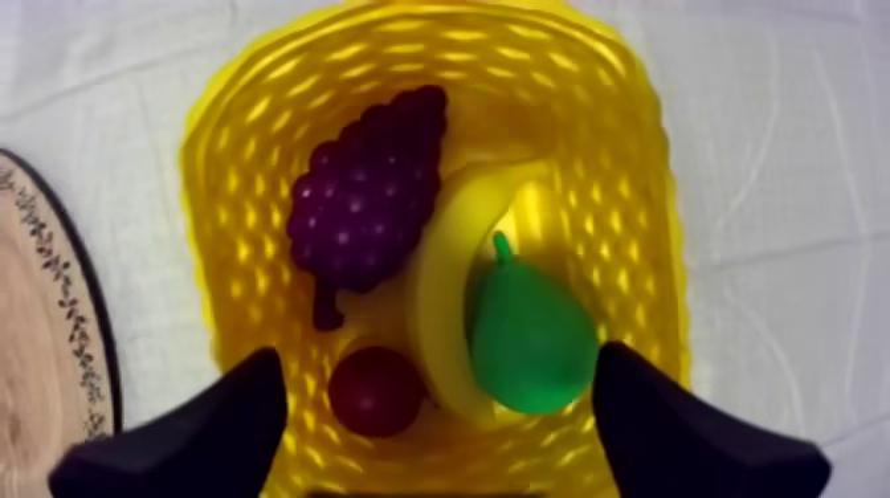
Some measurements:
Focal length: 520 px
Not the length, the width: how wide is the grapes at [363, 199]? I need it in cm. About 6 cm
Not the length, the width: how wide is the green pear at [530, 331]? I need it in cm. About 7 cm
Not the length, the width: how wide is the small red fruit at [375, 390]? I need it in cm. About 5 cm
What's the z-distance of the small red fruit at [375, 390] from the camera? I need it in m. About 0.23 m
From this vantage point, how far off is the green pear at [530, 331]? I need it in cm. About 23 cm
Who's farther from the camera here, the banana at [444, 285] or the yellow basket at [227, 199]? The banana
